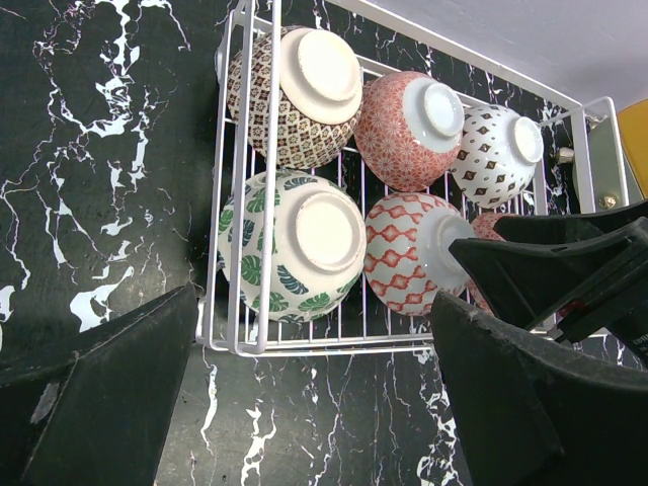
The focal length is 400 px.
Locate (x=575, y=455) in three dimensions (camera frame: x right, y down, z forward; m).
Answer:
(0.043, 0.035, 0.066)

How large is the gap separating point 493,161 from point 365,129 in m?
0.14

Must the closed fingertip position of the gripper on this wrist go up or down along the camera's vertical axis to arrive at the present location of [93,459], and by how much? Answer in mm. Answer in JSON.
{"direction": "down", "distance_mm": 26}

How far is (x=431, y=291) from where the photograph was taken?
326 millimetres

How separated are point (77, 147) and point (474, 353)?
0.996 ft

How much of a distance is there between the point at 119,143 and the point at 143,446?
0.26 meters

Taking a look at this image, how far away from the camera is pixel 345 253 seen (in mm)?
275

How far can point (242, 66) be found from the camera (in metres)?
0.27

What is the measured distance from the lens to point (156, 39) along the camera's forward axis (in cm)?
33.1

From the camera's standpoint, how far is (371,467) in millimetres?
371

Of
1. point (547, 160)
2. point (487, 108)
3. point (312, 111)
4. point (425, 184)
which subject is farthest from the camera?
point (547, 160)

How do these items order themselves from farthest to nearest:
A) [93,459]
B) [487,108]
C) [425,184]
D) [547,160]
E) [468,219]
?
[547,160]
[468,219]
[487,108]
[425,184]
[93,459]

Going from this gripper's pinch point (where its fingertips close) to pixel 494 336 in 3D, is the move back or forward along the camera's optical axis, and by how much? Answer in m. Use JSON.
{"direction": "back", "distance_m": 0.054}

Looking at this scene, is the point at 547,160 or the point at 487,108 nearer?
the point at 487,108

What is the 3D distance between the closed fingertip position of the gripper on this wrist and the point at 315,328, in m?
0.22

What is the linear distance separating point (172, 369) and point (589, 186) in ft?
1.98

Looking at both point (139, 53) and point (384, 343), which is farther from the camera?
point (384, 343)

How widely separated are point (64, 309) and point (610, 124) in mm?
646

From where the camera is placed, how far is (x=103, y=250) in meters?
0.29

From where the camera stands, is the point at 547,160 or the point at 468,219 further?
the point at 547,160

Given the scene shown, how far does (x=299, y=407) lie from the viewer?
1.134 ft

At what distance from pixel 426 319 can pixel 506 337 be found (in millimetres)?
350

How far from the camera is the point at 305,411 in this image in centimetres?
34.8

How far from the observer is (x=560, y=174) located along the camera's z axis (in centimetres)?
60.9

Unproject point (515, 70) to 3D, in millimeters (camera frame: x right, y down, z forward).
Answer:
(302, -266, 596)

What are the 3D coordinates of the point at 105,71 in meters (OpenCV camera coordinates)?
(-0.165, -0.137, 0.308)

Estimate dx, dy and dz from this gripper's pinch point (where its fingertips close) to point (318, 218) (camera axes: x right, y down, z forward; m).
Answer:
(0.003, -0.037, 0.120)
